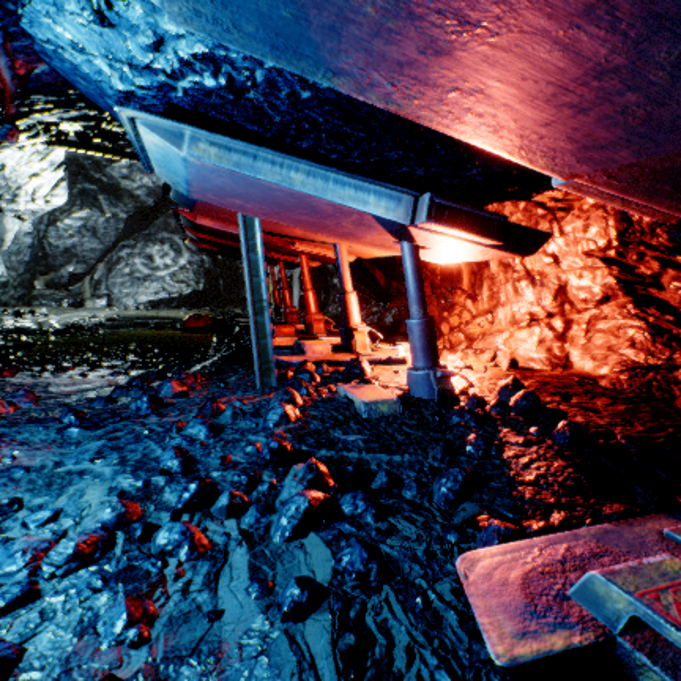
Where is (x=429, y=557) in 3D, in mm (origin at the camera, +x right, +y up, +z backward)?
(405, -954, -2203)

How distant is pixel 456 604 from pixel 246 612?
2.63 ft

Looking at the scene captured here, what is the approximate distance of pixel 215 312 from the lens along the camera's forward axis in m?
17.8

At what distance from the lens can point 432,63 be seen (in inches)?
54.2

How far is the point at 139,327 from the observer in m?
15.4

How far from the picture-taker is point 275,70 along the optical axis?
243 cm

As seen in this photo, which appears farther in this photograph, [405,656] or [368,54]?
[405,656]

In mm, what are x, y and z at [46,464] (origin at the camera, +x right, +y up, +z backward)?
(-1933, -827, -3665)

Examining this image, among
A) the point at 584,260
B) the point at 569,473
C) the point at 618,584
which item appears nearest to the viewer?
the point at 618,584

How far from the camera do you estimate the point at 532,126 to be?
158 centimetres

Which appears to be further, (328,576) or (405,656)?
(328,576)

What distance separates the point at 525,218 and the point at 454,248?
7.60 ft

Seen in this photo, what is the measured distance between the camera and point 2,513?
2980mm

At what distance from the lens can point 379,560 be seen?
211 centimetres

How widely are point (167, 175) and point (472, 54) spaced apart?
3.51m

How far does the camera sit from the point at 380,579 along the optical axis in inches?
81.6

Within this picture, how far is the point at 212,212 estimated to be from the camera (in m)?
6.66

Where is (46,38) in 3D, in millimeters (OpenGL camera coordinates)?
(-1677, 1756, -3135)

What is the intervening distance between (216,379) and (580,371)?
4217mm

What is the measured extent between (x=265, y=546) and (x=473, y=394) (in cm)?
230

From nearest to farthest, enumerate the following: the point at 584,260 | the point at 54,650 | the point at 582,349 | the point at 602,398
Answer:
the point at 54,650 < the point at 602,398 < the point at 584,260 < the point at 582,349

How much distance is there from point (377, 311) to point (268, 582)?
10.3 metres

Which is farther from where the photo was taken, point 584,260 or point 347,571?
point 584,260
